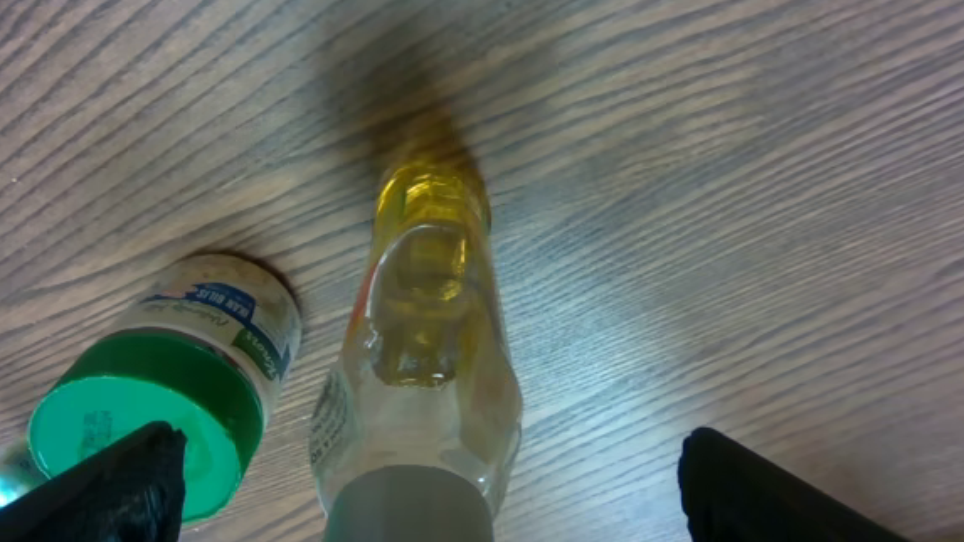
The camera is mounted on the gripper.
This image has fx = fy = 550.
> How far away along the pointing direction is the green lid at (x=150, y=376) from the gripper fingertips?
0.06 metres.
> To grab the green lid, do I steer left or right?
Left.
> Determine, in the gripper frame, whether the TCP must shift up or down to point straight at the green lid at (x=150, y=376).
Down.
